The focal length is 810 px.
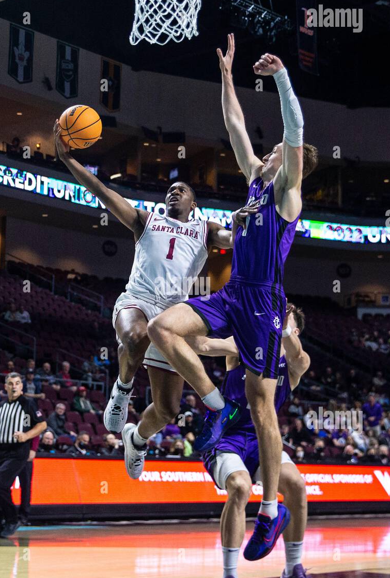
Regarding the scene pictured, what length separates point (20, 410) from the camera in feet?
36.6

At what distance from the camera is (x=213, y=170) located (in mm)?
35984

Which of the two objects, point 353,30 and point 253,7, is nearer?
point 253,7

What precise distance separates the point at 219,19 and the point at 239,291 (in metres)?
20.6

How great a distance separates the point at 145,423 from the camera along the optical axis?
6.24 m

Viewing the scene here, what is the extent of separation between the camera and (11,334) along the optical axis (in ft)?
72.1

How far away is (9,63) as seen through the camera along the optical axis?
2904 cm

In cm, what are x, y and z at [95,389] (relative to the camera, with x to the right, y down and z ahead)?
(-246, 249, 2006)

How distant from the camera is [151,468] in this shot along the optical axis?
14.9m

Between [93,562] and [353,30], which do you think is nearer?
[93,562]

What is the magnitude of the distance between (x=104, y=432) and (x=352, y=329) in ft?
61.7

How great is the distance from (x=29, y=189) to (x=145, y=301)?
76.2ft

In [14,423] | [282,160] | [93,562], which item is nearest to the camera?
[282,160]

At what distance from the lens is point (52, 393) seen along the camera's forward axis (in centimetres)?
1760

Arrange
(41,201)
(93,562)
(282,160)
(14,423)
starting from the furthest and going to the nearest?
(41,201), (14,423), (93,562), (282,160)

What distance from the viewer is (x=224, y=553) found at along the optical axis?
5570 mm

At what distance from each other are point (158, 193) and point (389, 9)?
11.3m

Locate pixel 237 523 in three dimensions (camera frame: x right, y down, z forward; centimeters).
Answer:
(30, 164, 562)

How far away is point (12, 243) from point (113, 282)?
4362mm

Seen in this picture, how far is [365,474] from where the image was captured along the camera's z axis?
61.5ft

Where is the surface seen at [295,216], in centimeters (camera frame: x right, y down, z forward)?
(70, -50, 568)

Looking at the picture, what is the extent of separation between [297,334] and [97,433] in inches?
448

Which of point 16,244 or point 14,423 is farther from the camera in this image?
point 16,244
